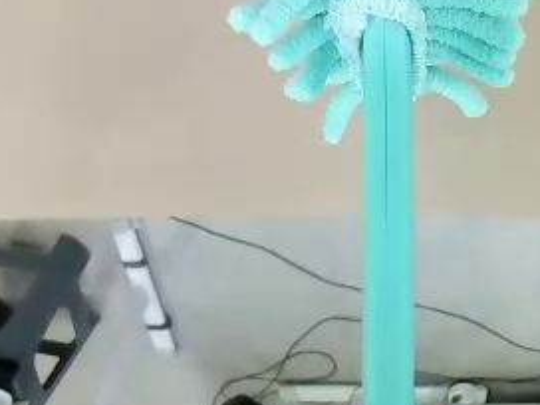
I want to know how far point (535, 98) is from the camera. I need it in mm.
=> 465 millimeters
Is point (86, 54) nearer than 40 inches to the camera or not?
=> yes
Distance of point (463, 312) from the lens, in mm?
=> 1751 millimeters
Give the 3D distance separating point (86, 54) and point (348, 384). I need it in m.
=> 1.677 meters
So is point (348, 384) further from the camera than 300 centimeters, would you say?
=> no
